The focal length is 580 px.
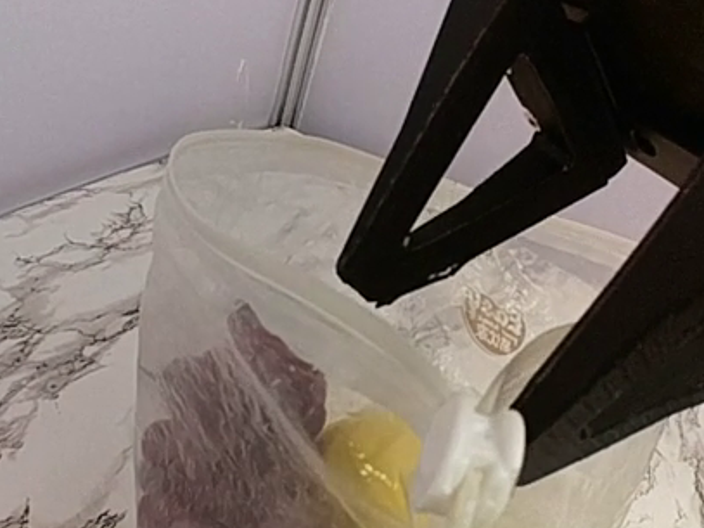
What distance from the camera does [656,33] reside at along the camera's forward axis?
0.091 meters

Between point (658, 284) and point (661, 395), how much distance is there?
1.20 inches

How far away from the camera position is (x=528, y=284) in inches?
24.56

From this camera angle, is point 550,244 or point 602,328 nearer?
point 602,328

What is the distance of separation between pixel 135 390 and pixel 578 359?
34.9 centimetres

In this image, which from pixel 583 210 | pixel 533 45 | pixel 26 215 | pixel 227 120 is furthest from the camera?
pixel 227 120

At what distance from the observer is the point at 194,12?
61.7cm

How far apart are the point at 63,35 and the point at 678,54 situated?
0.551 m

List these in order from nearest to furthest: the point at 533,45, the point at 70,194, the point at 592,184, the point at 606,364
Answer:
1. the point at 606,364
2. the point at 533,45
3. the point at 592,184
4. the point at 70,194

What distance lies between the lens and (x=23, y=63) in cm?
46.3

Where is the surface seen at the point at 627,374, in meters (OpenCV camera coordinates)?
(0.040, 0.016, 0.078)

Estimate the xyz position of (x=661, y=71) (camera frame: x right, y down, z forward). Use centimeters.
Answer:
(5.9, -3.8, 9.8)

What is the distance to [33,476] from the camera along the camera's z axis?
11.55 inches

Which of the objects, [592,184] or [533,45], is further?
[592,184]

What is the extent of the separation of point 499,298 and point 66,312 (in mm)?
406

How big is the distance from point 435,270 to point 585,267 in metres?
0.618

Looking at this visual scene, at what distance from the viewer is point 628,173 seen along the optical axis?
63.9cm

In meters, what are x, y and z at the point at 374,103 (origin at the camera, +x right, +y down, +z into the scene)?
(0.029, -0.223, 0.789)

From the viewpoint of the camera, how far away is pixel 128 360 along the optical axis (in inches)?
15.37

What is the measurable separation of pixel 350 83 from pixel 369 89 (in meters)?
0.031

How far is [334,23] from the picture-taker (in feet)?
2.560

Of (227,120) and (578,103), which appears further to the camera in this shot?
(227,120)

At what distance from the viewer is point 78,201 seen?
1.779ft
